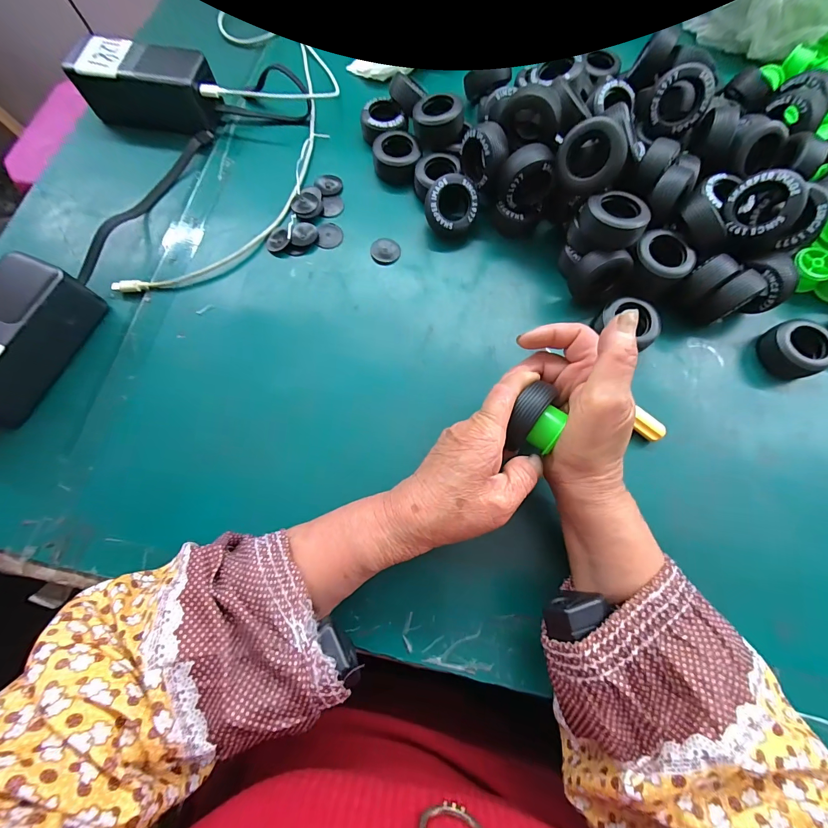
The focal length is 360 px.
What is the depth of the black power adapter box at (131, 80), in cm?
37.2
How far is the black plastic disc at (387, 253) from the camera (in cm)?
34.3
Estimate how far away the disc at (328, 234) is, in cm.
34.7
